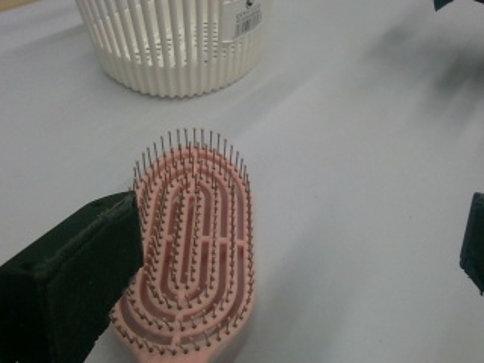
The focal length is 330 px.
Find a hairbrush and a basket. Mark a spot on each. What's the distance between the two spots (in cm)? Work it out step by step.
Hairbrush: at (182, 310), depth ≈ 15.3 cm
Basket: at (177, 47), depth ≈ 22.1 cm
Gap across the image ≈ 15.2 cm
Depth gap = 22.1 − 15.3 = 6.8 cm
Straight-line distance = √(gap across the image² + depth gap²) = √(15.2² + 6.8²) = 16.7 cm
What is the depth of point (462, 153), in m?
0.274
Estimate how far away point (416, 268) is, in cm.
20.3
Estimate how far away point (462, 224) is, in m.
0.229
